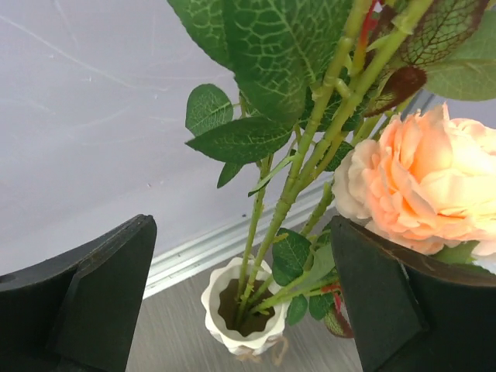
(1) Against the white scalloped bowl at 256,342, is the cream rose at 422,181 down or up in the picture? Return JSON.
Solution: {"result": "up"}
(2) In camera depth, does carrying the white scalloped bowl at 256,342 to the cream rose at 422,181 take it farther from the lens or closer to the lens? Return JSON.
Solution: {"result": "closer"}
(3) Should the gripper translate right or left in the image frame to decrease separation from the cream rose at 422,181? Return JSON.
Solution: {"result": "right"}
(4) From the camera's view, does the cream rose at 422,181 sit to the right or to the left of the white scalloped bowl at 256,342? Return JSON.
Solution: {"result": "right"}
